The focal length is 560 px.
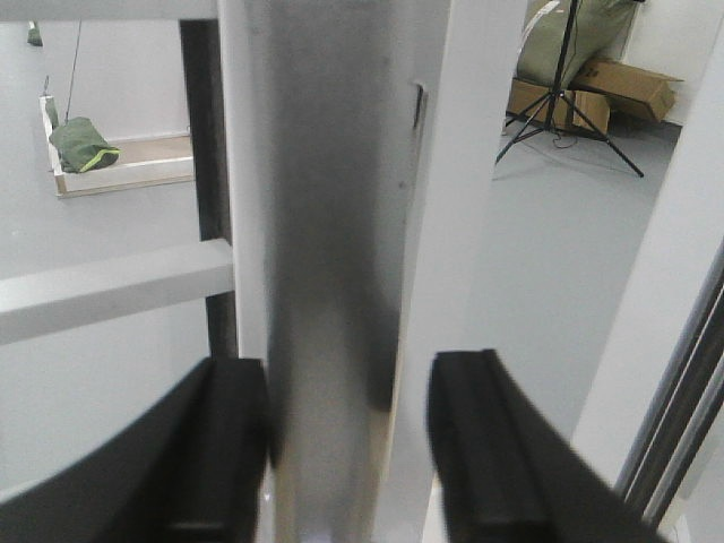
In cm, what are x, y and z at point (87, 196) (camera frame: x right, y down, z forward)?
(-99.5, -20.8, 215.2)

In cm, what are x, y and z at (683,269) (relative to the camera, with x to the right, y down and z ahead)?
(19.9, 1.1, 32.9)

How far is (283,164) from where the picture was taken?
9.2cm

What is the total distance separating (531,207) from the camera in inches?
87.90

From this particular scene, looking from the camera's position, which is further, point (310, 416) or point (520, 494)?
point (310, 416)

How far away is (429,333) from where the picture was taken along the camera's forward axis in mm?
255

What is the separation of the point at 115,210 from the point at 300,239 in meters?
2.141

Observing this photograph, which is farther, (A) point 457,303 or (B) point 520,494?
(A) point 457,303

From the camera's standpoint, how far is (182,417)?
86 mm

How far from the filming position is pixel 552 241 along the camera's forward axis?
78.54 inches

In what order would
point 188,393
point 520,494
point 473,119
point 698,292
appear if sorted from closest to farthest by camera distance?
point 520,494, point 188,393, point 473,119, point 698,292

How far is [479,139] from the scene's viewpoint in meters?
0.211

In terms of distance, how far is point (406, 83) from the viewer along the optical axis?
0.089 m

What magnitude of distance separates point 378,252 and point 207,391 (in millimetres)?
38

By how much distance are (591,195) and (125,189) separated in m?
1.903

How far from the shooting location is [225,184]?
0.225 m

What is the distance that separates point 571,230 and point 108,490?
7.170 ft

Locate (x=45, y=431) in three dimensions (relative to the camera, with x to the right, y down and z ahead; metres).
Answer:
(-0.647, 0.391, 1.209)

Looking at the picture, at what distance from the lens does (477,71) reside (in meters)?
0.193

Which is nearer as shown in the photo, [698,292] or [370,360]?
[370,360]

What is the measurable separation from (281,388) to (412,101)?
0.187 feet

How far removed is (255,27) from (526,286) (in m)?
1.768

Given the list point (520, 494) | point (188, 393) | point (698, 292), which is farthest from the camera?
point (698, 292)
